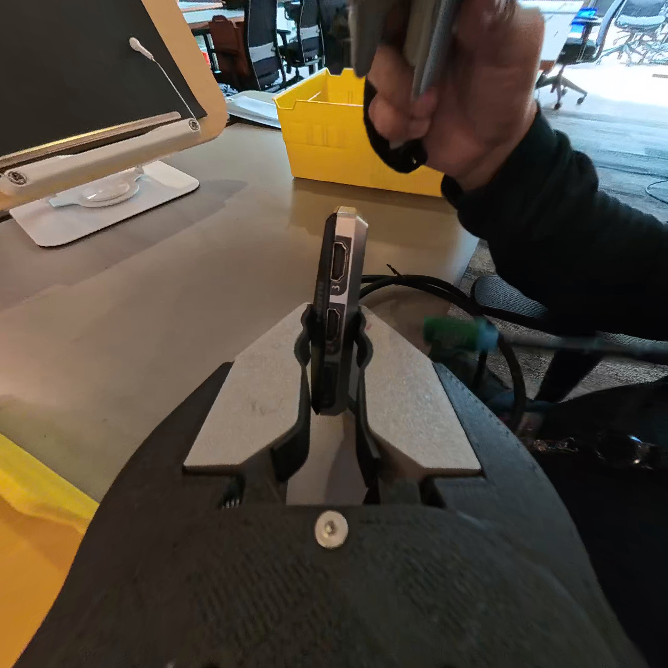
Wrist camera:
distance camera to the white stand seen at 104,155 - 0.293 m
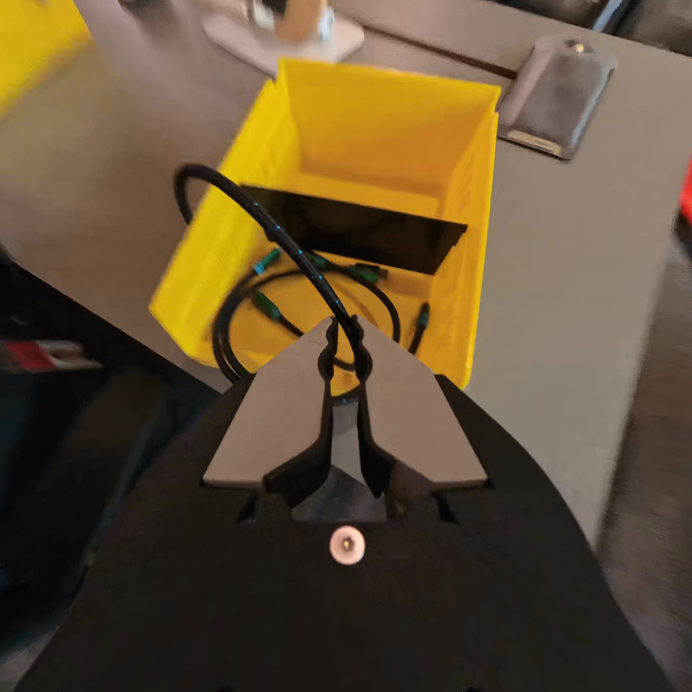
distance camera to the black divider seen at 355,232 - 0.285 m
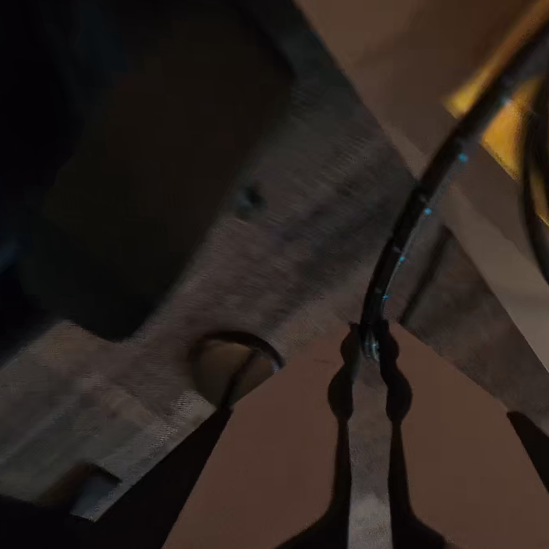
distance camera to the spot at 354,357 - 0.119 m
